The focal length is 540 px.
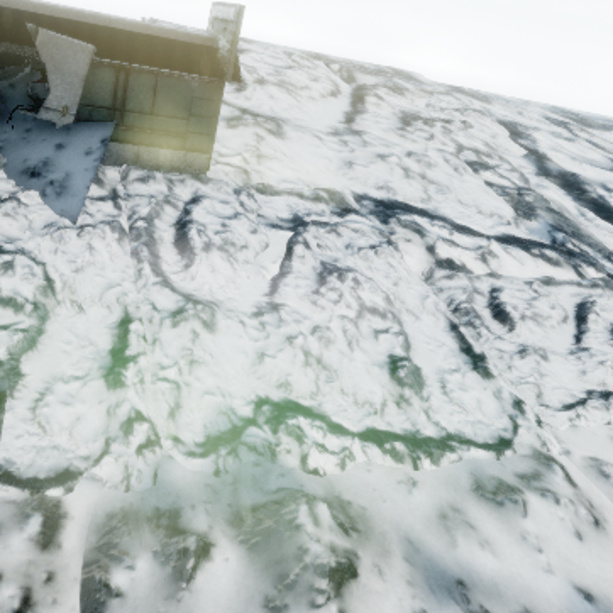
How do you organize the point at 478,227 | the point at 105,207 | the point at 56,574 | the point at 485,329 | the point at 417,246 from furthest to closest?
the point at 478,227 > the point at 417,246 > the point at 485,329 > the point at 105,207 > the point at 56,574

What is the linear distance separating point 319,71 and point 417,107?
5.22 meters

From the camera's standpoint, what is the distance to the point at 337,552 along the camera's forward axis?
6214 millimetres

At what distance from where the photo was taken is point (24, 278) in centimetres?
826

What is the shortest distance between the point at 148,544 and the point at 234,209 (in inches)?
316

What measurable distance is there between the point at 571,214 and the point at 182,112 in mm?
13900

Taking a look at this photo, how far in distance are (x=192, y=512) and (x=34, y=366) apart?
3023 mm

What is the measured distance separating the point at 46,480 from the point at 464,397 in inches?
263

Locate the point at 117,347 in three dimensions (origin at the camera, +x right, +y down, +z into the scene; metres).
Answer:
(-2.85, 0.60, 8.09)

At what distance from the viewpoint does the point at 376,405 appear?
9.06 meters

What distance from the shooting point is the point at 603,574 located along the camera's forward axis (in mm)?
7802

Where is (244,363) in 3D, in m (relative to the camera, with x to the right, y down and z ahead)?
(-1.01, 0.85, 8.79)

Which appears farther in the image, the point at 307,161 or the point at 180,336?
the point at 307,161

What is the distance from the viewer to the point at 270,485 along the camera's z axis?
7136 mm

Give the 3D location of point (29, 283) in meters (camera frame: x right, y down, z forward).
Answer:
(-4.42, -0.36, 8.24)

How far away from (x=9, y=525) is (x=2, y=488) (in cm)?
52

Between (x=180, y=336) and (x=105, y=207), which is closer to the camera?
(x=180, y=336)

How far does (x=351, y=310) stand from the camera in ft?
34.6

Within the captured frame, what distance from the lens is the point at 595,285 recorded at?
14.9m

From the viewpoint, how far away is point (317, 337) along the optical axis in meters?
9.63

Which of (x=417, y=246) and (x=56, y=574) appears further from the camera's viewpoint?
(x=417, y=246)

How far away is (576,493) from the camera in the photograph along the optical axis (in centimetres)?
877

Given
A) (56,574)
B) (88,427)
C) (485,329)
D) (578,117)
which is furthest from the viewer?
(578,117)
